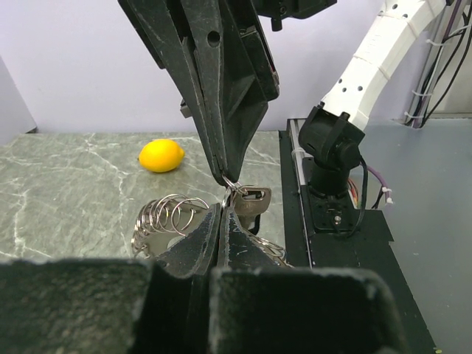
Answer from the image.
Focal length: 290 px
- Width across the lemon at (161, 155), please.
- 9.0 cm.
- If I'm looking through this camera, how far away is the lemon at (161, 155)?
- 56.9 cm.
